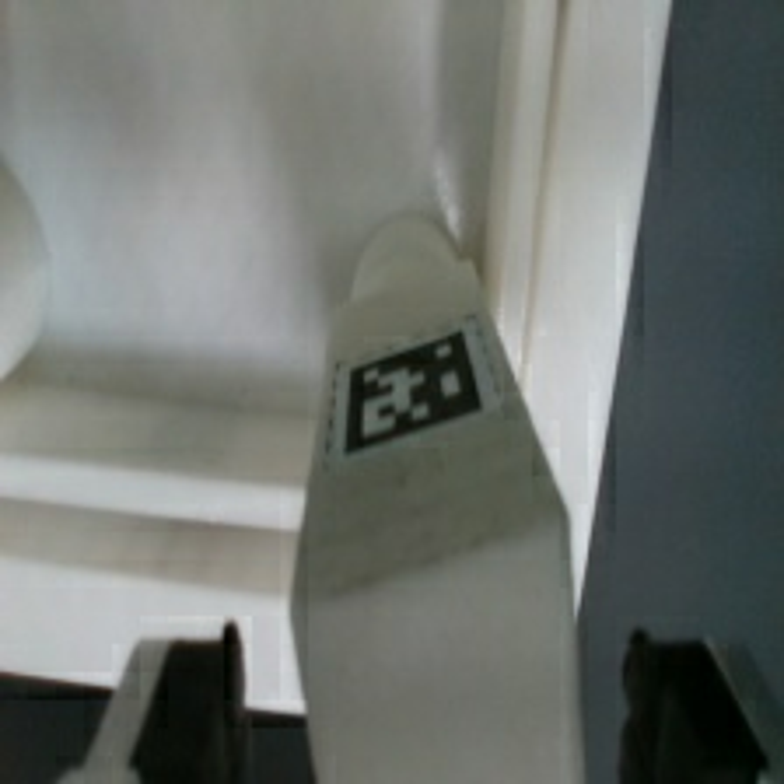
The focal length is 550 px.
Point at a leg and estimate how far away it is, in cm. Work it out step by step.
Pixel: (428, 456)
Edges: (306, 512), (558, 496)
Span in pixels = √((558 - 306)² + (512 - 496)²) = 253 px
Real span ≈ 3.4 cm
Distance = focal length · real span / span in pixels = 550 · 3.4 / 253 = 7.4 cm
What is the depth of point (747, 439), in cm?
16.5
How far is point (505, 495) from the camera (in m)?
0.071
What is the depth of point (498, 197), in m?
0.135
